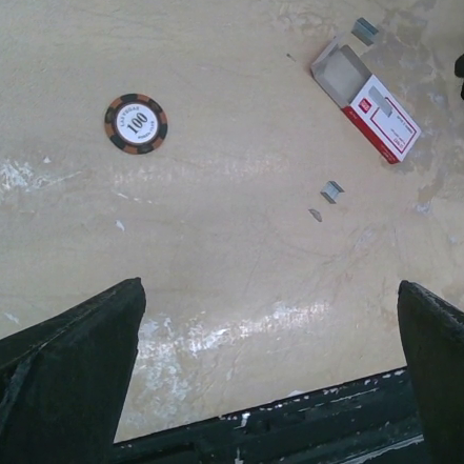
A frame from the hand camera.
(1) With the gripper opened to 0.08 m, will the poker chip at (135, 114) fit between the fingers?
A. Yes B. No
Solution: A
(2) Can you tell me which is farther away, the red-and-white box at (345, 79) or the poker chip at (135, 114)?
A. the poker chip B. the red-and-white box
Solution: B
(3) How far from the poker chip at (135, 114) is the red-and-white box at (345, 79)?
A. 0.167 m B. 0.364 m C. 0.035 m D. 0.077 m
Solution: A
